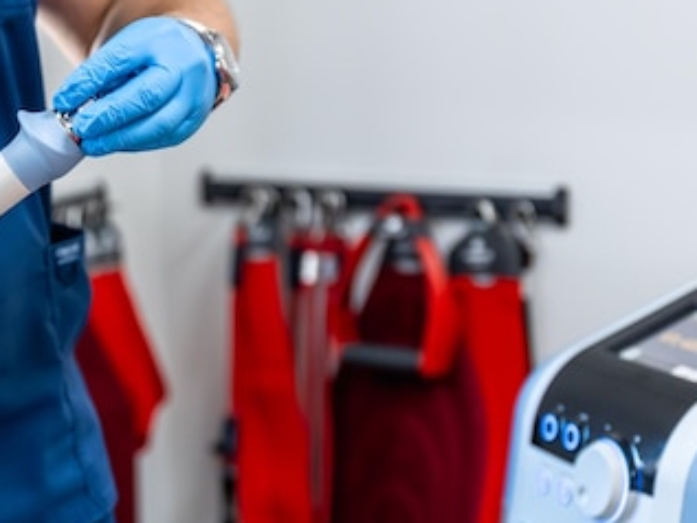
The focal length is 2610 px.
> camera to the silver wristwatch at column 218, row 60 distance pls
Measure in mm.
1820 millimetres, roughly.
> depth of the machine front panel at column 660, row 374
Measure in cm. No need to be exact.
About 196 centimetres from the camera.
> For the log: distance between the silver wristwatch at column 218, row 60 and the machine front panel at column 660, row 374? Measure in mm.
Around 426 millimetres.
